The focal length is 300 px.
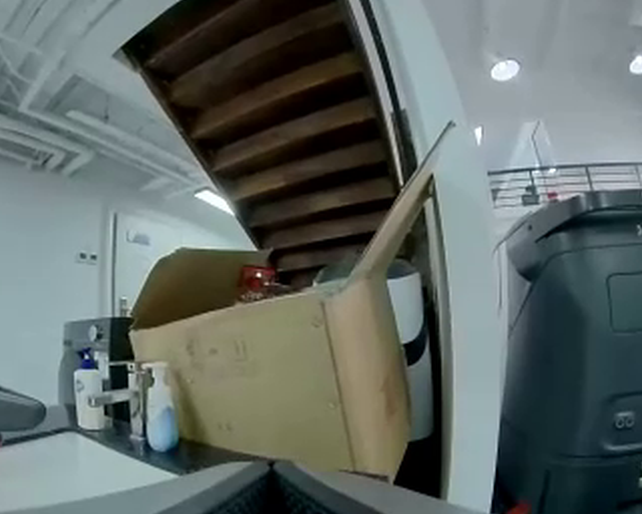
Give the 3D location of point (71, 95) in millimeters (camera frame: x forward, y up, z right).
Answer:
(1678, 1252, -1701)

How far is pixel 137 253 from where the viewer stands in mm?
2743

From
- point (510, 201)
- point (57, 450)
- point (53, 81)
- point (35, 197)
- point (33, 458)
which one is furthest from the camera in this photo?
point (510, 201)

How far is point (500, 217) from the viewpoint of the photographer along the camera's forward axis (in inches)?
217.94

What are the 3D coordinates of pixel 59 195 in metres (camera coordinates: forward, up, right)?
(2.072, 0.630, -2.194)

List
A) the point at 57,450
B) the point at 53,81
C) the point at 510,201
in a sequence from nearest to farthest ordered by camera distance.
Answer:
the point at 57,450 < the point at 53,81 < the point at 510,201

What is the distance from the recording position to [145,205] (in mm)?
2922

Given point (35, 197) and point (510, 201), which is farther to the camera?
point (510, 201)

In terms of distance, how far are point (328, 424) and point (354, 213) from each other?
202.0 centimetres

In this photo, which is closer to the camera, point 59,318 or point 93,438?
point 93,438

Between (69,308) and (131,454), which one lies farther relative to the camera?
(69,308)

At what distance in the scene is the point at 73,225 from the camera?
216.0 cm

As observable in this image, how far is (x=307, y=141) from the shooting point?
74.42 inches

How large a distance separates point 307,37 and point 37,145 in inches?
79.73

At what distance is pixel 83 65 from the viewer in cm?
133.8

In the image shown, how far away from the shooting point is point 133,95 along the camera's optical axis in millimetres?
1708

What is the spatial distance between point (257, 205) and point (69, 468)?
7.195ft

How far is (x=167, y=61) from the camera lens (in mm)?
1560

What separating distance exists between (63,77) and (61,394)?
1.832m

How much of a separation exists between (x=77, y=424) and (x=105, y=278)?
2.317m

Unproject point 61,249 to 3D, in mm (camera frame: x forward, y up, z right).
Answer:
(2027, 151, -2147)

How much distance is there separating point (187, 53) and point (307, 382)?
1.927 m

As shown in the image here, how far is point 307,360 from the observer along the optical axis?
1.355ft
